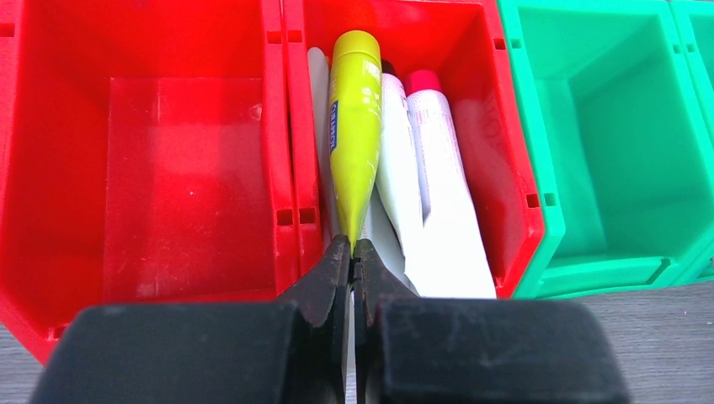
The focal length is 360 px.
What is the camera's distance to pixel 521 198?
0.596 feet

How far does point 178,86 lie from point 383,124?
141 millimetres

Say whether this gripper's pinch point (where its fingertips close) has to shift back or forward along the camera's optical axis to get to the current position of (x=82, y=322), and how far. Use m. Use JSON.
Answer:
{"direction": "back", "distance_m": 0.116}

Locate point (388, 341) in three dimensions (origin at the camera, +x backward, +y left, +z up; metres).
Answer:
(-0.033, -0.003, -0.012)

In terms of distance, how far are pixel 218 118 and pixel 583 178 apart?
27.4cm

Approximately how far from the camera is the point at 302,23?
0.585 ft

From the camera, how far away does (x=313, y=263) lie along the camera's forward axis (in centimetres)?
15.6

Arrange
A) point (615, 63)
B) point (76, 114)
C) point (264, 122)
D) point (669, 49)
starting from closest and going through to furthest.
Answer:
point (264, 122) → point (76, 114) → point (669, 49) → point (615, 63)

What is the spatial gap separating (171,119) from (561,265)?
0.26 meters

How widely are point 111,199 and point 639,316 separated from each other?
1.214 feet

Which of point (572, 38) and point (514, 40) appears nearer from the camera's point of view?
point (514, 40)

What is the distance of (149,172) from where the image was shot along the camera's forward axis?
0.734ft

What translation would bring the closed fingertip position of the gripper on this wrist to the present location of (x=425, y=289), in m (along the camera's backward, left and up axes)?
(-0.038, -0.038, -0.026)

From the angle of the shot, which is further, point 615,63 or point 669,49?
point 615,63

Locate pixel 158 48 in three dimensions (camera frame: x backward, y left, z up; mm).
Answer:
(-210, 115, 91)

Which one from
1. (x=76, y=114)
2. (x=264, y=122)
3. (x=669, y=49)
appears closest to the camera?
(x=264, y=122)

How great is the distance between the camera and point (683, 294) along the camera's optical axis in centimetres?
27.7

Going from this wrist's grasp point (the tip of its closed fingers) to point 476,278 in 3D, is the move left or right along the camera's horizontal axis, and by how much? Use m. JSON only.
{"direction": "right", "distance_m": 0.067}

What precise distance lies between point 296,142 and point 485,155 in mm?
111

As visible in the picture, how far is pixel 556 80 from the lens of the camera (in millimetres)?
293

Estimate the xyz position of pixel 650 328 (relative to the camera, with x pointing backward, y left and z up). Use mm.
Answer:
(-266, -217, -92)

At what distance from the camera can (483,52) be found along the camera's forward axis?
204 millimetres

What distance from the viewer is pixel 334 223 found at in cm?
17.8

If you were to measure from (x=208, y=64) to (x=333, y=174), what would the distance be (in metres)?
0.13

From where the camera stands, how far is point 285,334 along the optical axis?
3.5 cm

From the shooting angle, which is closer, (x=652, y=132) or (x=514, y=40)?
(x=514, y=40)

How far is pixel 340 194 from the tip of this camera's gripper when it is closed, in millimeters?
24
